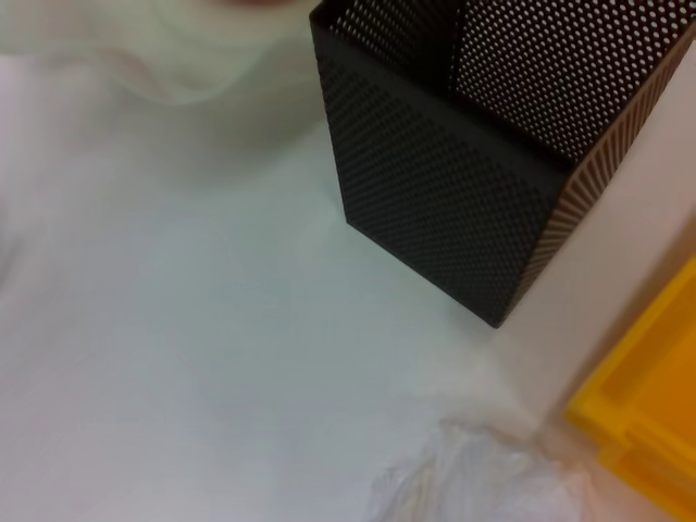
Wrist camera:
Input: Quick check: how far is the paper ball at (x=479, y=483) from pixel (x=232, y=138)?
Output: About 16.3 centimeters, straight-line.
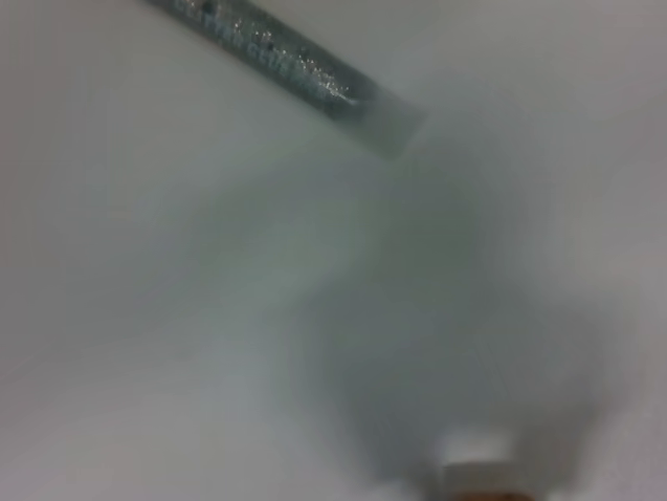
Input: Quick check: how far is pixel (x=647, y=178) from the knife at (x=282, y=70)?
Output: About 10.3 centimeters, straight-line.
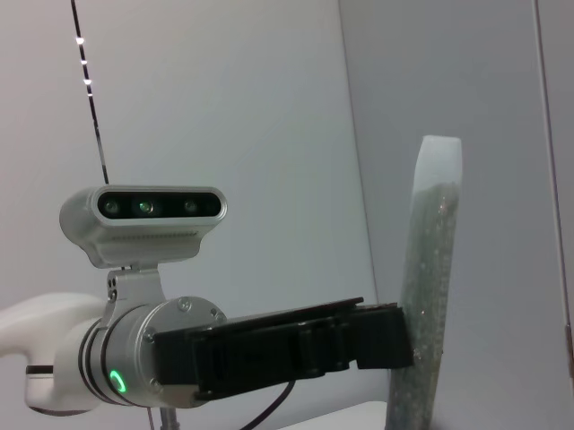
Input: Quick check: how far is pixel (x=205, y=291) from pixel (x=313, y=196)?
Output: About 20.9 centimeters, straight-line.
